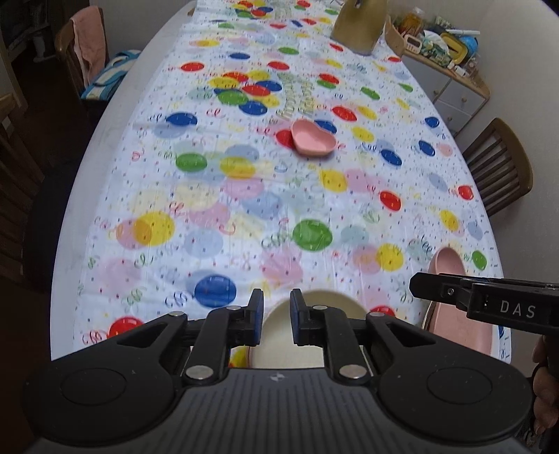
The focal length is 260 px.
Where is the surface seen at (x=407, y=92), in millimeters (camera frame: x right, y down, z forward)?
(349, -373, 562)

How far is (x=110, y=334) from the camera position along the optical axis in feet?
0.739

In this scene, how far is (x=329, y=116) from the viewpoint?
43.4cm

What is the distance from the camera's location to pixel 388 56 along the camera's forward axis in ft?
2.102

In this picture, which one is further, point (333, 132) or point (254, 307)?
point (333, 132)

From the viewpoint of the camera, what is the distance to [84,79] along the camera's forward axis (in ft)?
2.177

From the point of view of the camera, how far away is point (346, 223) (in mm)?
344

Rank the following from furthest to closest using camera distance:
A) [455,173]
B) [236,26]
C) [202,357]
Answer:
[236,26], [455,173], [202,357]

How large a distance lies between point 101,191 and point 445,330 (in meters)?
0.501

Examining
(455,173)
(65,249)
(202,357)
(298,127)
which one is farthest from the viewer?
(455,173)

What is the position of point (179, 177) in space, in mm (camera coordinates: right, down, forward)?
(-126, -72, 319)

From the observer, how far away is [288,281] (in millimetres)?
295

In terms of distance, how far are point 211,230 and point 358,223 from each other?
0.194 metres

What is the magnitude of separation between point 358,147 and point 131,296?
40.4 centimetres

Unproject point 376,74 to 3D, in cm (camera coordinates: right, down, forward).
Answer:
(26.4, -41.9, 56.5)

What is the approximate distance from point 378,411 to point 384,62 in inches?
34.12

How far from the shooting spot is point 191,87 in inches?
15.76

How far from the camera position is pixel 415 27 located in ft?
2.183

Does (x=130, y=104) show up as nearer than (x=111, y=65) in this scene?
Yes

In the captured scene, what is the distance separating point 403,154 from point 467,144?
996 millimetres

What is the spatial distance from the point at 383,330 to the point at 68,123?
101.7 centimetres

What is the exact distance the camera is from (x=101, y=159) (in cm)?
30.7

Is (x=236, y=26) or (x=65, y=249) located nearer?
(x=65, y=249)
